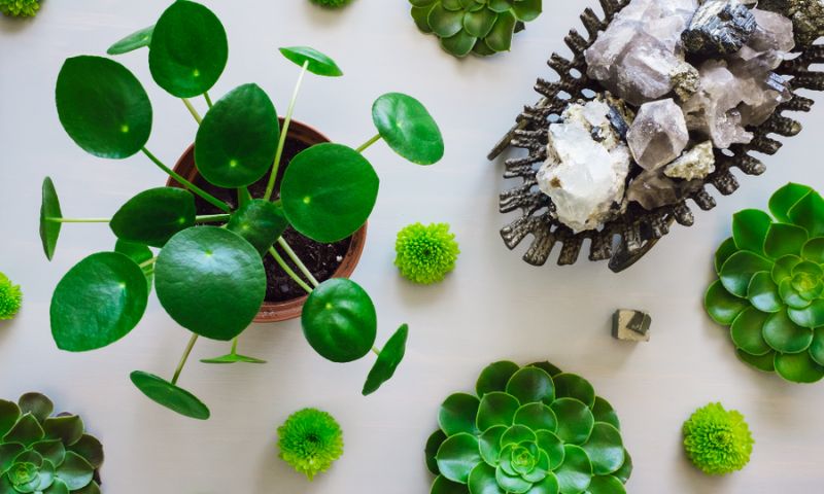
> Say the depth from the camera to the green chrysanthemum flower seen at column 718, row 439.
73.2 cm.
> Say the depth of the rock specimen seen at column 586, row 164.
63.1 cm.
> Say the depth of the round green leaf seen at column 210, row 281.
54.1 cm.
